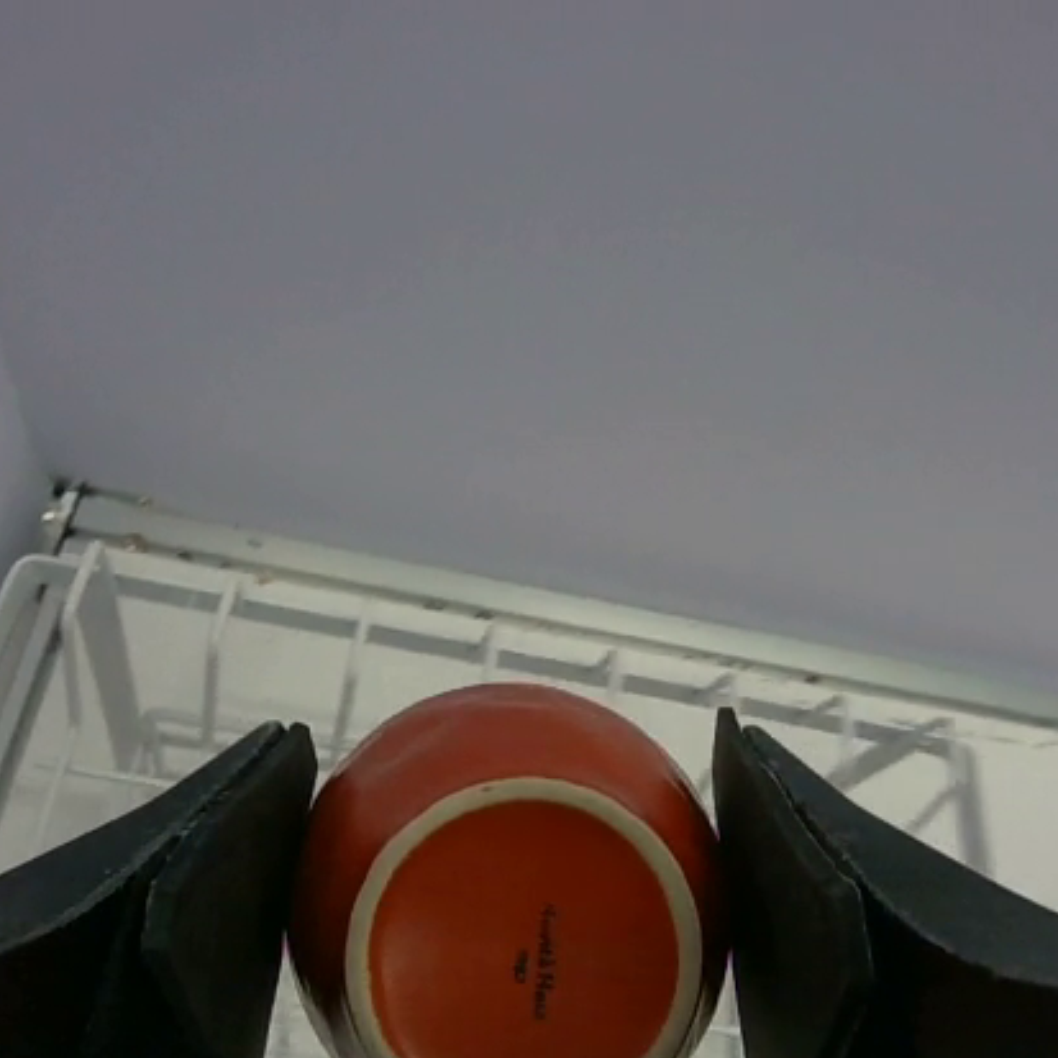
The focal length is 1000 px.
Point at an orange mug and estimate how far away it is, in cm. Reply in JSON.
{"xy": [508, 936], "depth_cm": 10.7}
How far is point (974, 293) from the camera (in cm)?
39.9
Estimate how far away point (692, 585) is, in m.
0.613
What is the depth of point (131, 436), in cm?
53.4
